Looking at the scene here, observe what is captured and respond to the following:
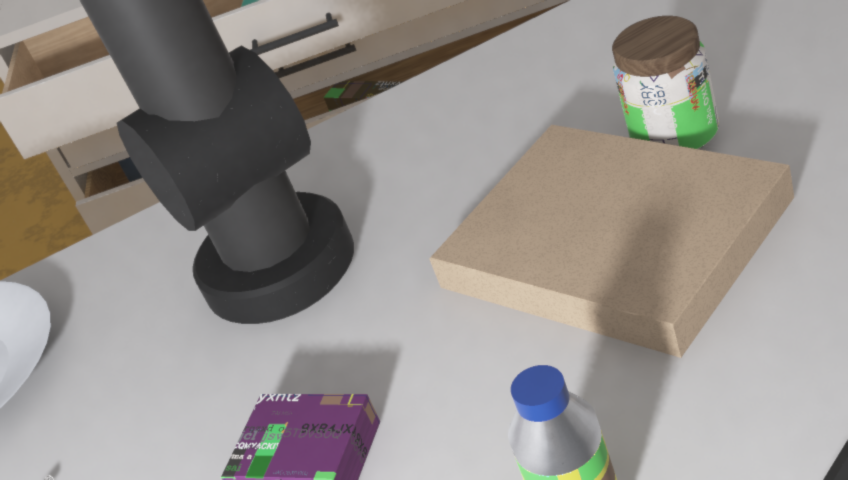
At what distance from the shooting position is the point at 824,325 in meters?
0.79

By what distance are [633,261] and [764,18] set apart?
0.36 meters

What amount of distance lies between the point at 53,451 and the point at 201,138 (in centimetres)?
26.6

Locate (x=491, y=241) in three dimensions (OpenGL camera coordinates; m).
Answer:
(0.050, -0.001, -0.905)

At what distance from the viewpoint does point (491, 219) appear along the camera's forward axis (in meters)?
0.93

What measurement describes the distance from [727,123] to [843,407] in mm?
315

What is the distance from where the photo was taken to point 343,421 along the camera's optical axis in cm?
80.9

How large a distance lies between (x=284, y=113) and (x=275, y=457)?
25.6cm

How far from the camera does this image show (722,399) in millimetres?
765

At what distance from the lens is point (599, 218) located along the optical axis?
2.910 feet

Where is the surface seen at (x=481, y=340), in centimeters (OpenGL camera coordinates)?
(4.1, -7.2, -87.3)

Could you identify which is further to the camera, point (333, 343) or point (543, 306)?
point (333, 343)

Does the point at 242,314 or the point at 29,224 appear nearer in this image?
the point at 242,314

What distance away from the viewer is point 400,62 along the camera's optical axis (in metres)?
2.05

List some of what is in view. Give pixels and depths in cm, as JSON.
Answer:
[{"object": "box", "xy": [616, 235], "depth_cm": 86.7}, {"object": "bottle", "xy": [555, 430], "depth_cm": 66.1}]

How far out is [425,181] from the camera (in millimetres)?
1047

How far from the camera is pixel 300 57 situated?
1681 mm

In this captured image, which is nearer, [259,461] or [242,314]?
[259,461]
